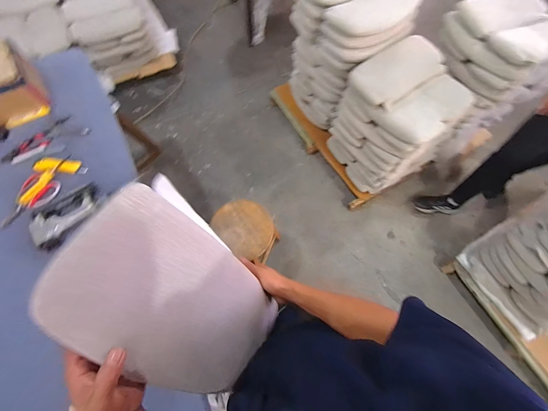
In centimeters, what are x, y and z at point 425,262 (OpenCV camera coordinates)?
(90.2, 33.7, 149.3)

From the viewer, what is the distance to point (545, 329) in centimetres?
117.2

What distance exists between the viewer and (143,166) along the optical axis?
5.483ft

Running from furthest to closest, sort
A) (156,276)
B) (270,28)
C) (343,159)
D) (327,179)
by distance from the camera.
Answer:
(270,28) > (327,179) > (343,159) > (156,276)

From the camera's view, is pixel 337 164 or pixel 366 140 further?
pixel 337 164

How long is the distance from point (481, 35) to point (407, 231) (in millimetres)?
1000

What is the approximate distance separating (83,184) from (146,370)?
743 mm

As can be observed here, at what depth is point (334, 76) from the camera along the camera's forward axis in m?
1.308

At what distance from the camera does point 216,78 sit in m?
2.031

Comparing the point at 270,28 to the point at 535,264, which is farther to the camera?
the point at 270,28

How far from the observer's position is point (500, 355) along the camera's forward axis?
128.1 cm

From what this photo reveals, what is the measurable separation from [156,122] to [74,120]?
997mm

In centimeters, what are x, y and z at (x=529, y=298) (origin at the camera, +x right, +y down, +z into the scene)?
(118.3, 43.1, 116.3)

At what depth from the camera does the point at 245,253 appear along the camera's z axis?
3.378ft

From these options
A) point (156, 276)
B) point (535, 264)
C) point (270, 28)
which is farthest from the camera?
point (270, 28)

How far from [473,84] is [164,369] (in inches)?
61.64

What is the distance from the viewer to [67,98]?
3.024 feet

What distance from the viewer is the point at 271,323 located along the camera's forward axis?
558mm

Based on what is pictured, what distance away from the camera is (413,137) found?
103.6 cm

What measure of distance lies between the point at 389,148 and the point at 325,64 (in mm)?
554

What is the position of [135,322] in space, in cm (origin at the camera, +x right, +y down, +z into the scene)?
(-17.1, 14.4, 30.8)

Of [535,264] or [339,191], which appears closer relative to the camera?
[535,264]

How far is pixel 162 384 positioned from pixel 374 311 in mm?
333
